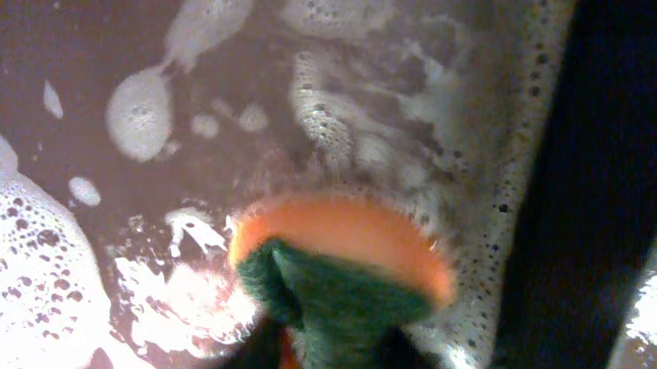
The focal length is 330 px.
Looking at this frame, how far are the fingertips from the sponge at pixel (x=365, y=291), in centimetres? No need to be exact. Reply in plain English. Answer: The gap from the gripper tips to the sponge at pixel (x=365, y=291) is around 2 centimetres.
